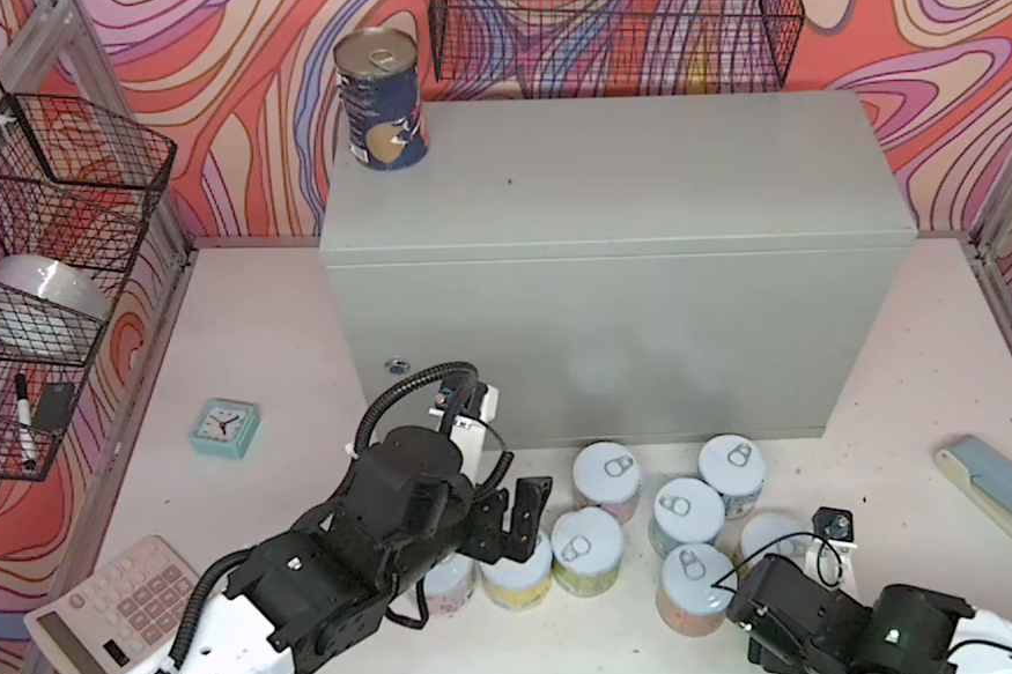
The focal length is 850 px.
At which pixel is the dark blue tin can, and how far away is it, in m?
(377, 67), 0.734 m
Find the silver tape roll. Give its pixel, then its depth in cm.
(43, 304), 71.3 cm
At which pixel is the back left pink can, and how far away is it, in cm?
(606, 474), 92.9 cm
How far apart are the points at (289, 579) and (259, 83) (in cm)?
73.7
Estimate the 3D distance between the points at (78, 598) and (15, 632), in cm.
6.0
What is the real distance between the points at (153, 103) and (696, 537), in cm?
85.2
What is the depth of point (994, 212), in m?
1.240
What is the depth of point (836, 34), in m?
1.046
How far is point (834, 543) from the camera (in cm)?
74.6
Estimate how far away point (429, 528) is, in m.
0.593
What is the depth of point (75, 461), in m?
1.005
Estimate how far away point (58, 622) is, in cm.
84.5
